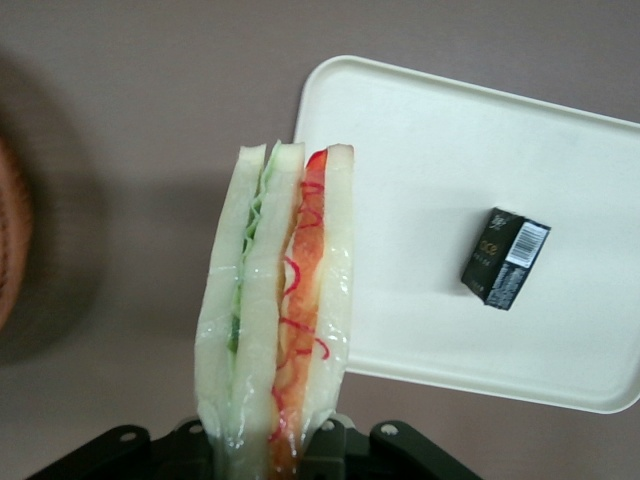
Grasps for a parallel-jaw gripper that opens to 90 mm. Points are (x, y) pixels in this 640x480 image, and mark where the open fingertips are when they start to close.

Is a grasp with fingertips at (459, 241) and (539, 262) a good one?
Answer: Yes

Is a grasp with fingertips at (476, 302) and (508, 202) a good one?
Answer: Yes

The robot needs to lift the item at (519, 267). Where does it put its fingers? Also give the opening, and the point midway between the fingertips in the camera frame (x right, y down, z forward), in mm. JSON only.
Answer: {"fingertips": [[475, 302], [521, 208]], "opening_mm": 86, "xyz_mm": [146, 10, 322]}

